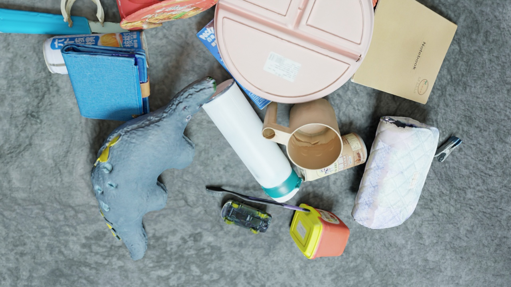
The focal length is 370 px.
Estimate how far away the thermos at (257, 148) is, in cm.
60.9
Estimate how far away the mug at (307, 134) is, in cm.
58.7
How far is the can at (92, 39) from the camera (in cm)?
53.0
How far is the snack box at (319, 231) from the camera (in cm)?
66.8
